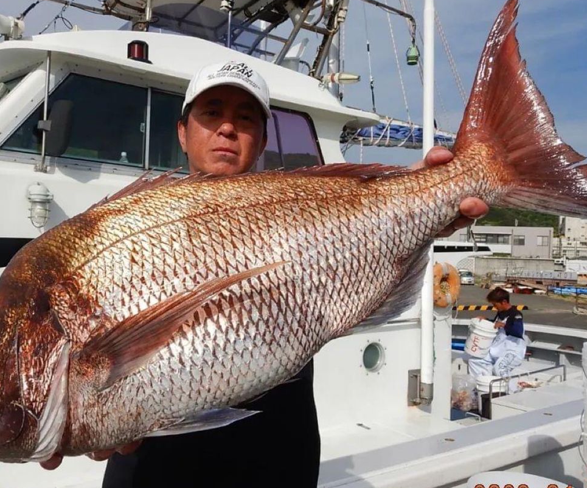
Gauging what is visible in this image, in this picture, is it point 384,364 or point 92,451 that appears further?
point 384,364

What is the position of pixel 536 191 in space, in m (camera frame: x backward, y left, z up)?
(-1.70, -0.79, 0.17)

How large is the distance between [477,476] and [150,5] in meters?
4.25

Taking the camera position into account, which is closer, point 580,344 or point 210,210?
point 210,210

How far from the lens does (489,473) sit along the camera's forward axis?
2.73m

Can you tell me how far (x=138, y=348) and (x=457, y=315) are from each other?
42.5 ft

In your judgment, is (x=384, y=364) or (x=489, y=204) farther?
(x=384, y=364)

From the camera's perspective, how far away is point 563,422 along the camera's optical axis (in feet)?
12.3

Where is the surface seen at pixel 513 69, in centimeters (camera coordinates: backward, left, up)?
(-171, -72, 57)

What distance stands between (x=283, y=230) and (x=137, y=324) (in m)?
0.47

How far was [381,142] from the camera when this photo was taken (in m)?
7.25

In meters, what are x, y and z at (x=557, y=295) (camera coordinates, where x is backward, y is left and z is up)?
(-34.89, -17.76, -3.46)

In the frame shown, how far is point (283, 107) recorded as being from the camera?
168 inches

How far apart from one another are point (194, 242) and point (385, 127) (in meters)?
6.01

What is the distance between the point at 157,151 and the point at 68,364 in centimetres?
281

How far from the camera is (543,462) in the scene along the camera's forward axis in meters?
3.54

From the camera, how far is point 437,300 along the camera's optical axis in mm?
4650

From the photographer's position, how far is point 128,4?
19.1 ft

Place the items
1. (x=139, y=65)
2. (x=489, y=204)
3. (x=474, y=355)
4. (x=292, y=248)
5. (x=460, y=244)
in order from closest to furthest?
1. (x=292, y=248)
2. (x=489, y=204)
3. (x=139, y=65)
4. (x=474, y=355)
5. (x=460, y=244)

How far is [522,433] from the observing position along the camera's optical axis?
3504 millimetres

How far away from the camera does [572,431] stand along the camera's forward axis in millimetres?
3677

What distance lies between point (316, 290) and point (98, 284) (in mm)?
566

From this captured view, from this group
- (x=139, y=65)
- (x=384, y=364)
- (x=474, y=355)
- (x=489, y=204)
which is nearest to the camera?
(x=489, y=204)
